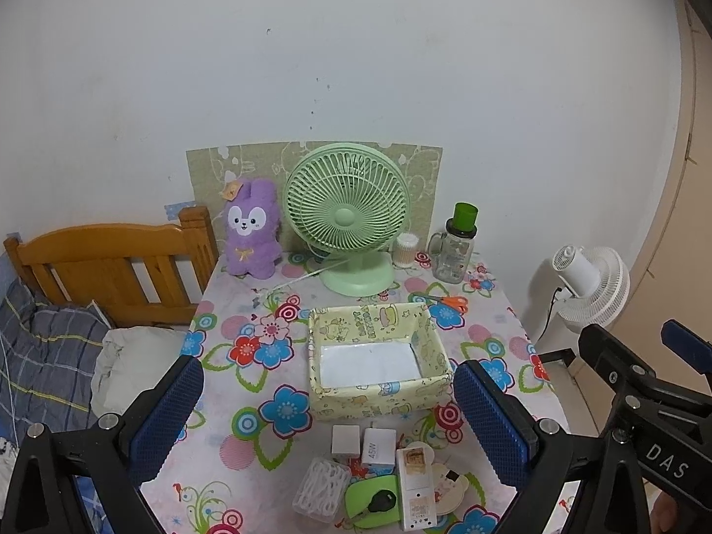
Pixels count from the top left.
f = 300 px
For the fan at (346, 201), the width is 21 centimetres.
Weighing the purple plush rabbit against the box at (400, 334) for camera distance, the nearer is the box.
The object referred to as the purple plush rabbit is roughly 22 centimetres long.
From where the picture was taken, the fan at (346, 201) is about 47 centimetres away.
